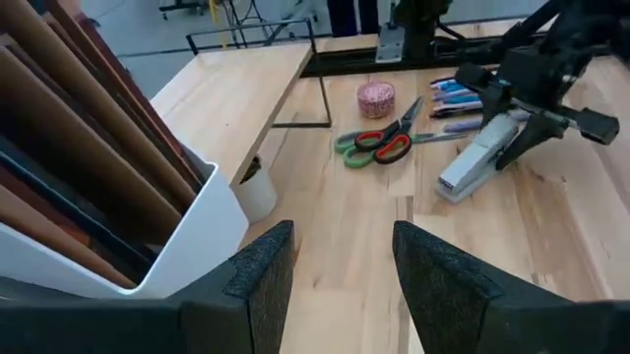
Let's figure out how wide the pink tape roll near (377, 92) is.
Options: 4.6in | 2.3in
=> 2.3in
